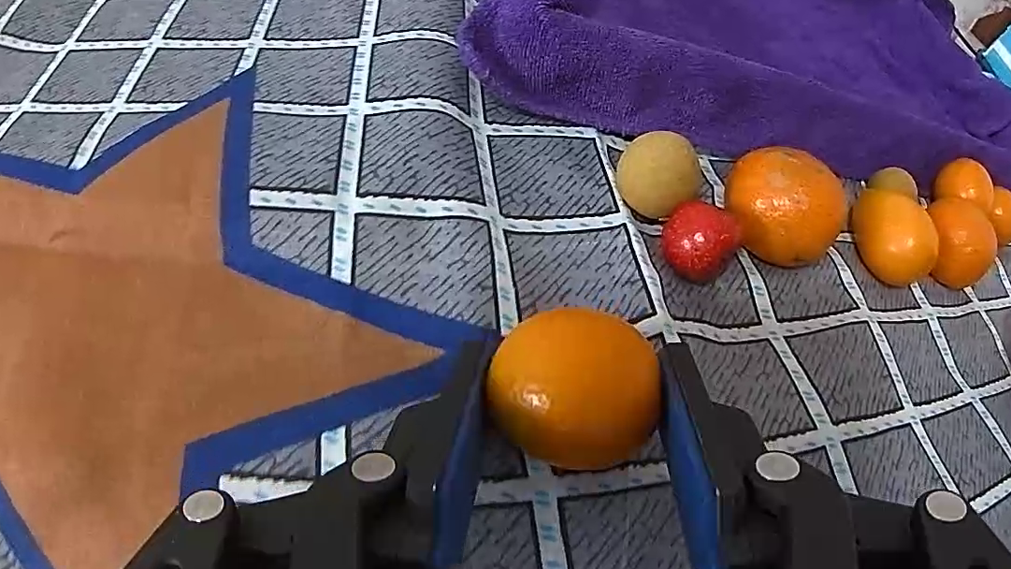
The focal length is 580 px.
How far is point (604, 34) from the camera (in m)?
0.17
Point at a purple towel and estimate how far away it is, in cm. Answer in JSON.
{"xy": [657, 11], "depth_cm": 26.9}
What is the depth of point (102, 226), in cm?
11.2
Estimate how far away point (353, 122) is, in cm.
16.2
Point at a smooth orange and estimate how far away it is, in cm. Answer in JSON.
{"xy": [574, 379], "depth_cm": 9.8}
